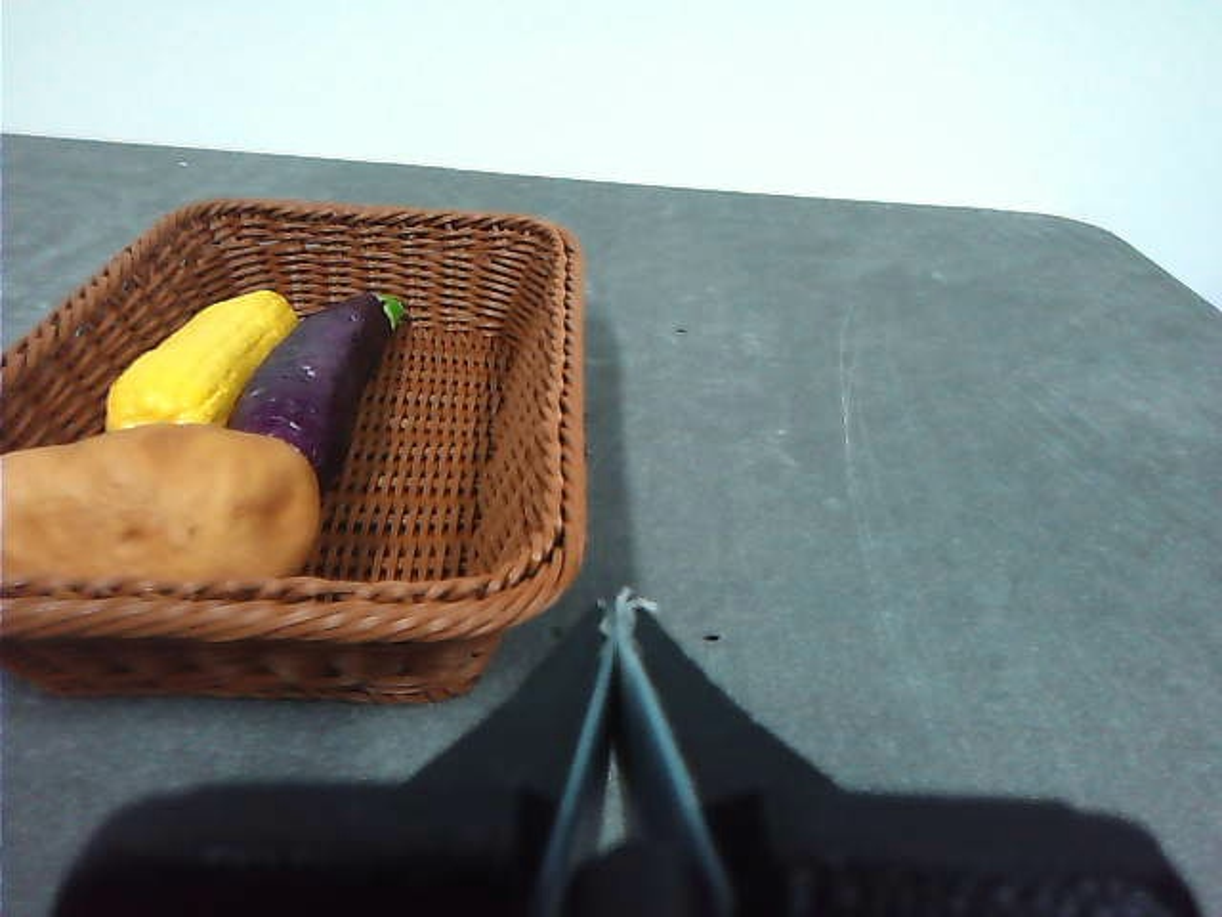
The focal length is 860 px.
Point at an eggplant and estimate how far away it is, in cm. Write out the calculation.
Position in the image: (316, 375)
Opposite edges: (273, 350), (359, 399)
Span in pixels = √((359 − 273)² + (399 − 350)²) = 99 px
True span ≈ 3.6 cm
Depth = focal length × true span ÷ span in pixels = 860 × 3.6 ÷ 99 = 31.3 cm
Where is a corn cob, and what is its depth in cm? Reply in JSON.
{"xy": [201, 356], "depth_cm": 30.8}
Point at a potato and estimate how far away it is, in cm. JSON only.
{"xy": [155, 505], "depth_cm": 21.9}
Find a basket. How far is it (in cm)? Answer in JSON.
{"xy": [501, 501], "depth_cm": 29.8}
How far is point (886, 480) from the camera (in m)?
0.38
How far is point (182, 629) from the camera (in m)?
0.20
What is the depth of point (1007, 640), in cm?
30.2
